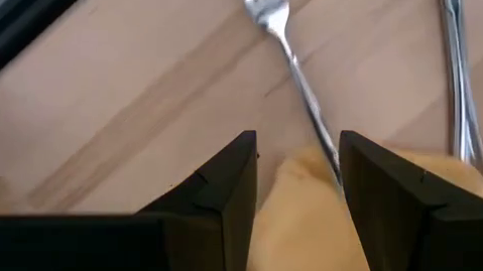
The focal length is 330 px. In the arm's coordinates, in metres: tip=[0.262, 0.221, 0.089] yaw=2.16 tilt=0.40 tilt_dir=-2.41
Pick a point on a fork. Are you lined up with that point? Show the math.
Fork: at (287, 54)
Spot straight below the gripper: (293, 131)
Error right in the picture ≈ -0.004 m
Error up in the picture ≈ 0.047 m
Picture right, in the arm's axes = (cos(yaw), sin(yaw)) = (cos(2.16), sin(2.16)) = (-0.556, 0.831)
Picture up, in the arm's axes = (-sin(yaw), cos(yaw)) = (-0.831, -0.556)
Move = error right × picture right + error up × picture up = -0.004 × (-0.556, 0.831) + 0.047 × (-0.831, -0.556) = (-0.037, -0.029) m
Goal = tip + move = (0.262, 0.221) + (-0.037, -0.029) = (0.225, 0.192) m
Distance to move = √((-0.037)² + (-0.029)²) = 0.047 m
Lined up (within 0.02 m)? 0.047 ≥ 0.02, so no
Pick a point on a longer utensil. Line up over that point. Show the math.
Longer utensil: at (454, 23)
Spot straight below the gripper: (293, 131)
Error right in the picture ≈ 0.095 m
Error up in the picture ≈ 0.065 m
Picture right, in the arm's axes = (cos(yaw), sin(yaw)) = (cos(2.16), sin(2.16)) = (-0.556, 0.831)
Picture up, in the arm's axes = (-sin(yaw), cos(yaw)) = (-0.831, -0.556)
Move = error right × picture right + error up × picture up = 0.095 × (-0.556, 0.831) + 0.065 × (-0.831, -0.556) = (-0.107, 0.043) m
Goal = tip + move = (0.262, 0.221) + (-0.107, 0.043) = (0.155, 0.264) m
Distance to move = √((-0.107)² + 0.043²) = 0.115 m
Already lined up (within 0.02 m)? 0.115 ≥ 0.02, so no
